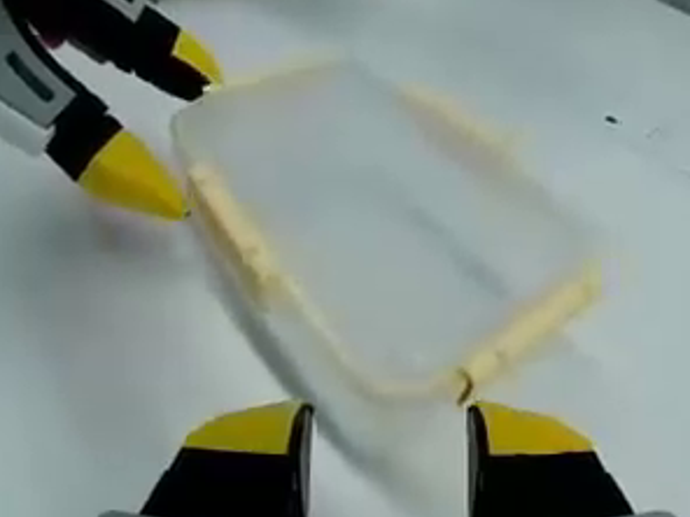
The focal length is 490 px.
<question>what is distance of the spot at pixel column 667, row 213 to the camera</question>
<answer>0.279 m</answer>
<question>Find the depth of the spot at pixel column 73, row 82.</question>
<answer>0.168 m</answer>
<question>Depth reading at the spot at pixel column 262, row 369?</question>
<answer>0.205 m</answer>
<question>Please report how much more distance separates the camera from the spot at pixel column 677, row 436 than from the spot at pixel column 518, row 422.</question>
<answer>0.074 m</answer>
